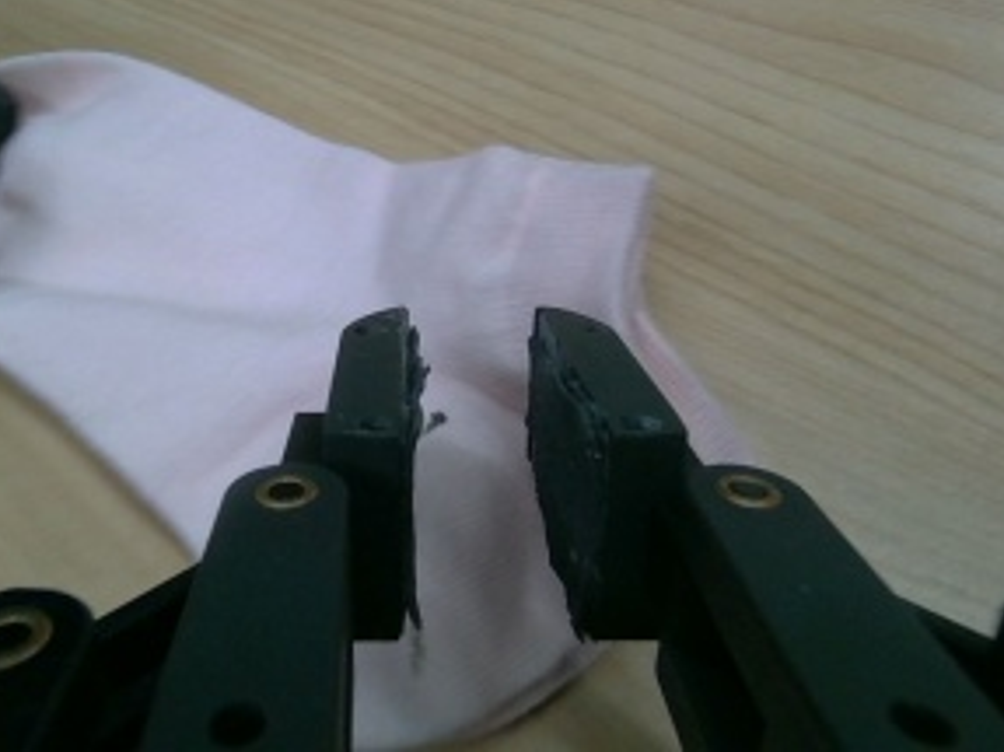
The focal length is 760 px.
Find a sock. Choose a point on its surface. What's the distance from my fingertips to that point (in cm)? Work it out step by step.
Where the fingertips would meet: at (471, 376), depth ≈ 11.2 cm
Sock: at (204, 236), depth ≈ 15.7 cm
Ahead = object depth − fingertip depth = 15.7 − 11.2 = 4.5 cm
Right of the fingertips ≈ -5.2 cm
Down from the fingertips ≈ -2.6 cm
Distance = √(ahead² + right² + down²) = √(4.5² + (-5.2)² + (-2.6)²) = 7.4 cm
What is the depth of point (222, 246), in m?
0.156
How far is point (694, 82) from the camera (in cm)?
15.8
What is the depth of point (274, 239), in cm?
15.3
